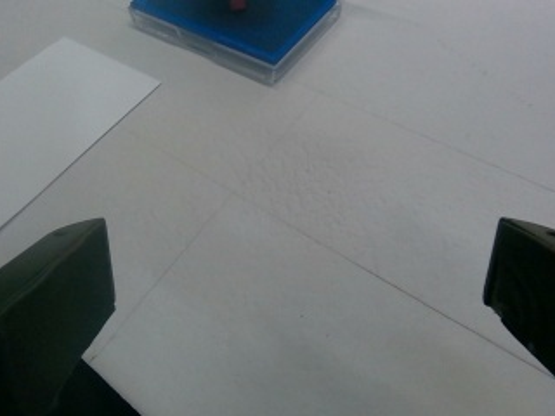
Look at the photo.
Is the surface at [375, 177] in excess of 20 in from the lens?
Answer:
no
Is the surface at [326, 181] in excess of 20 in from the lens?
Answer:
no
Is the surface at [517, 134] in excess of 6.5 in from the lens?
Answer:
yes
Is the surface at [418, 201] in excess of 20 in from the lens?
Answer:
no
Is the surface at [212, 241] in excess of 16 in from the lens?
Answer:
no
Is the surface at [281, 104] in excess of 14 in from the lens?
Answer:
no
